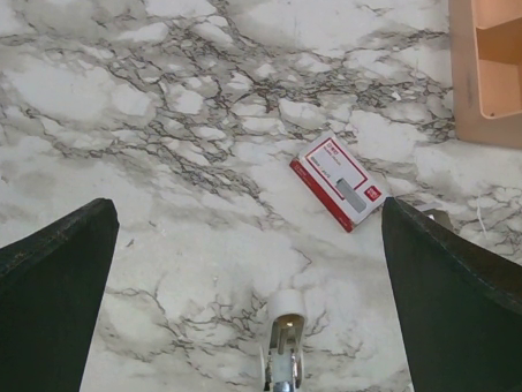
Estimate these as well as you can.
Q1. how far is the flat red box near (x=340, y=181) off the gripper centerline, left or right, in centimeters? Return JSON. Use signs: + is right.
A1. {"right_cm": 5.9}

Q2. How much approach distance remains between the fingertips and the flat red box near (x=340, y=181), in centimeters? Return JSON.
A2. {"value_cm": 13.5}

